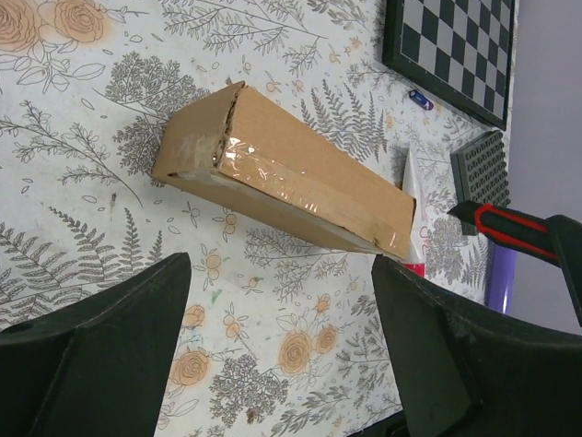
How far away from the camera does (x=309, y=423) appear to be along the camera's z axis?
35.8 cm

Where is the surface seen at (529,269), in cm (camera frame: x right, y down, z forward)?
(43.5, 9.3, 66.0)

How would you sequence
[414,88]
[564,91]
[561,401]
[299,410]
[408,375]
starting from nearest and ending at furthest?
[561,401]
[408,375]
[299,410]
[414,88]
[564,91]

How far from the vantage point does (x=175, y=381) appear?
0.874 ft

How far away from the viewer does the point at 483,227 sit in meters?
0.314

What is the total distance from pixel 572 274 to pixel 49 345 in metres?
0.323

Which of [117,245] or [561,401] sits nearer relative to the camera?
[561,401]

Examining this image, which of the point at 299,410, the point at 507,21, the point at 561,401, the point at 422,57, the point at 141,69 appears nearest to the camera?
the point at 561,401

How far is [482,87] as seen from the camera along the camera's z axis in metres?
0.527

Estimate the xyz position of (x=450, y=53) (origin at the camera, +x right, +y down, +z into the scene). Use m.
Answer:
(0.206, -0.213, 0.466)

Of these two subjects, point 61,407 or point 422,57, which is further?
point 422,57

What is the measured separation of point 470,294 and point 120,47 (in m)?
0.575

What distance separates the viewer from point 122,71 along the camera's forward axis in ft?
0.771

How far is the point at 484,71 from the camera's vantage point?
1.745 ft

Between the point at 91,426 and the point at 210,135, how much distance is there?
0.146m

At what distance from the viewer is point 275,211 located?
0.827 ft

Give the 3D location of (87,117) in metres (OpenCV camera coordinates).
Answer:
(-0.128, -0.063, 0.223)

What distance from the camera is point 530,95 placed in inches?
26.60

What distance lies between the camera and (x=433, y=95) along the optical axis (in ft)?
1.584

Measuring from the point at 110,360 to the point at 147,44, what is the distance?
0.754 feet

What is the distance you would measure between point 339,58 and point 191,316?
283 mm

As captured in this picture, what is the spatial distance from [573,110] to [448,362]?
0.740 metres

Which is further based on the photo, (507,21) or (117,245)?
(507,21)
